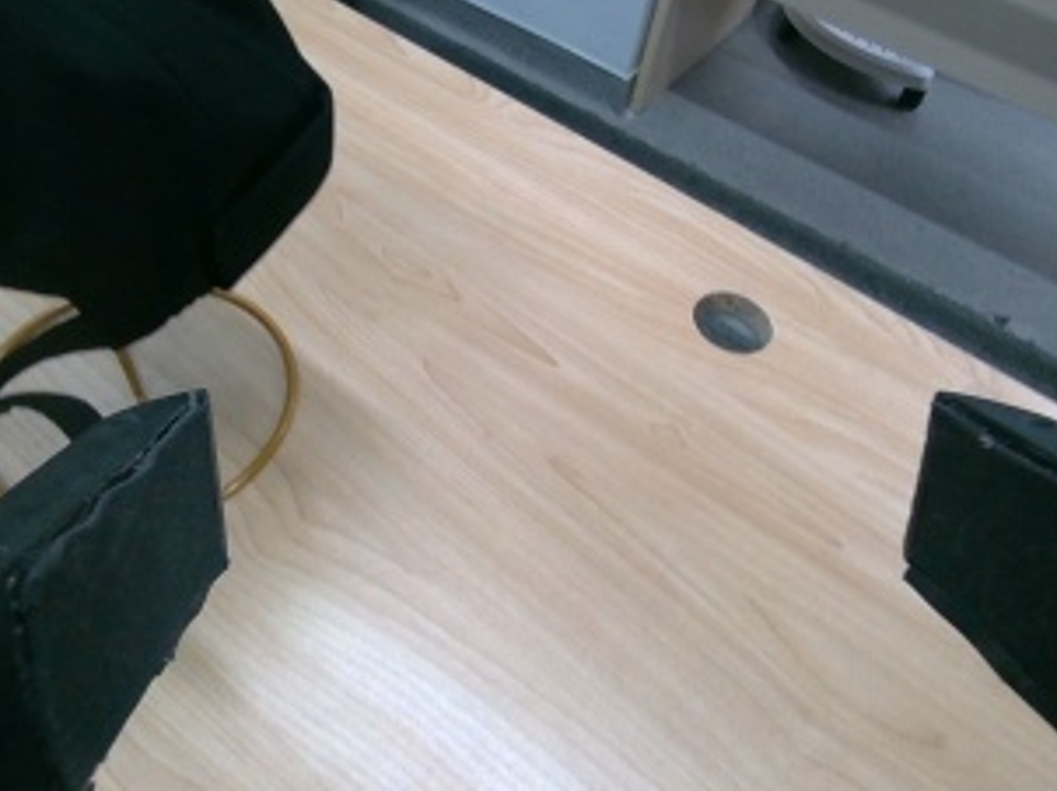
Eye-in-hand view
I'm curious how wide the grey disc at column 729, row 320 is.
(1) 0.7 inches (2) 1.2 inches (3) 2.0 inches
(3) 2.0 inches
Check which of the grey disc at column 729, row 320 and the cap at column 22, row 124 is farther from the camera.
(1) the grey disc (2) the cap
(1) the grey disc
